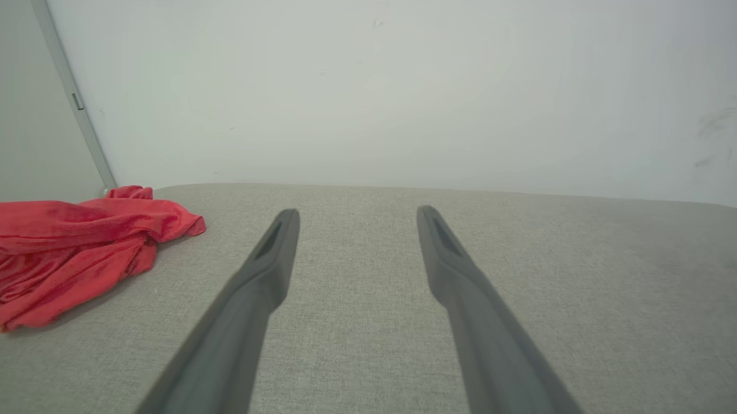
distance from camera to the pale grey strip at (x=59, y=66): 57 cm
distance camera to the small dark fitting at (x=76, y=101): 62 cm
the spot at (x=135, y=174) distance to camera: 73 cm
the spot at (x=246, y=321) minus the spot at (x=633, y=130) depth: -53 cm
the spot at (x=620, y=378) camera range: 21 cm
